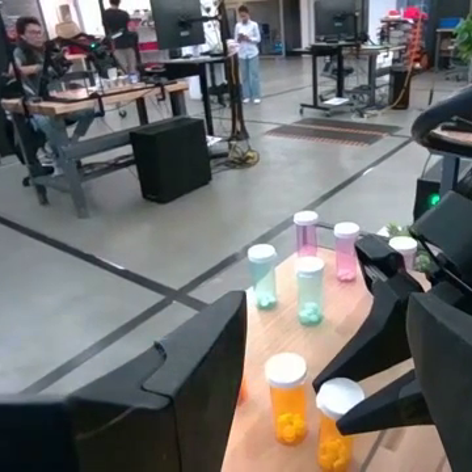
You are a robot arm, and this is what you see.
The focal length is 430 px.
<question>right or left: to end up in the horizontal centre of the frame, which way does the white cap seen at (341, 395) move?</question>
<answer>left</answer>
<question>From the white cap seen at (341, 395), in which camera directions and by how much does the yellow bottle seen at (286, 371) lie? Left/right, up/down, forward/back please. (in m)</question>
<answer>left: 0.033 m, up: 0.009 m, forward: 0.016 m</answer>
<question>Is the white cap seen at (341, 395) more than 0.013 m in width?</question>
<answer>yes</answer>
